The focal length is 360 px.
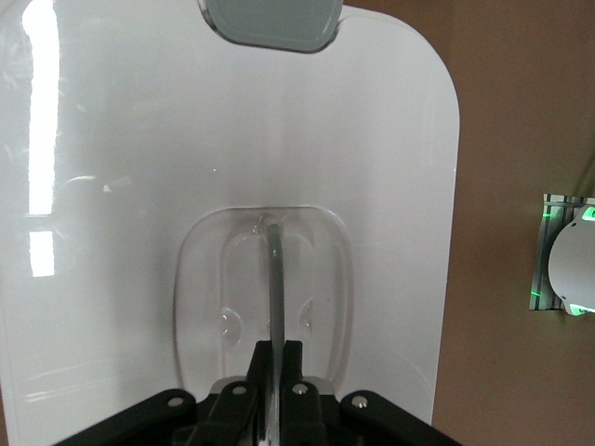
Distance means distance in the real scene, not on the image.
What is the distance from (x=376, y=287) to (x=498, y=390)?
50.9 centimetres

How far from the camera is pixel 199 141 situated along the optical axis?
18.5 centimetres

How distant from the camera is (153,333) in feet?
0.612

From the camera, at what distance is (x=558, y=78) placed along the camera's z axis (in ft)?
1.816

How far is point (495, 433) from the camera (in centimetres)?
58.7

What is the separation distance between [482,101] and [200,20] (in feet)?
1.516

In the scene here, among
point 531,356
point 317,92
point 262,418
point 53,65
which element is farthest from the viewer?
point 531,356

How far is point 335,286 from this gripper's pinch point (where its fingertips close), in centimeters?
6.4

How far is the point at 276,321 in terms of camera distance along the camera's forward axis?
0.533ft

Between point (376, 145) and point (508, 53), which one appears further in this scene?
point (508, 53)

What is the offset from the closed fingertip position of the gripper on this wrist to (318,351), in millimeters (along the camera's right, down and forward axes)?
(21, 12, 49)

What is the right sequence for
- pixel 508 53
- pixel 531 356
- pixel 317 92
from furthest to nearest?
pixel 531 356, pixel 508 53, pixel 317 92

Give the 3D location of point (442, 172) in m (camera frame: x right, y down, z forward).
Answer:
(0.088, -0.034, 0.221)

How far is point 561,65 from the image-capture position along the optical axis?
55.4 cm

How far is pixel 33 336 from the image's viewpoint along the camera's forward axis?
16.6 cm

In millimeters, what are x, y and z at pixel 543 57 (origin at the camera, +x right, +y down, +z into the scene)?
(367, -257, 539)

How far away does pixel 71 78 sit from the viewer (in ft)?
0.529

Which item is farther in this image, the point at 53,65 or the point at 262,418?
the point at 53,65

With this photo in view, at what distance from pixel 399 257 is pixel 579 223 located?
0.526 meters

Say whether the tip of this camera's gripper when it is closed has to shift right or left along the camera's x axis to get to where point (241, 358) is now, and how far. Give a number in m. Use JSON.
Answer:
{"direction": "left", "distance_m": 0.022}

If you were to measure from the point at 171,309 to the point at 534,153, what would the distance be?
586 millimetres

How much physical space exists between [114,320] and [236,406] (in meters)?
0.104

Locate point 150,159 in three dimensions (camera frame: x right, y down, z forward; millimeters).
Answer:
(-75, -34, 179)

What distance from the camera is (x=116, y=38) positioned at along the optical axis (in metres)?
0.167

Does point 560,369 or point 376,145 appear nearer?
point 376,145

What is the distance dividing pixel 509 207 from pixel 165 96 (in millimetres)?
540

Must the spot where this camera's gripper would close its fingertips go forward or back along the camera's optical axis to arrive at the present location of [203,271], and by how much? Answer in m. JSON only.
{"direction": "forward", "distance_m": 0.026}
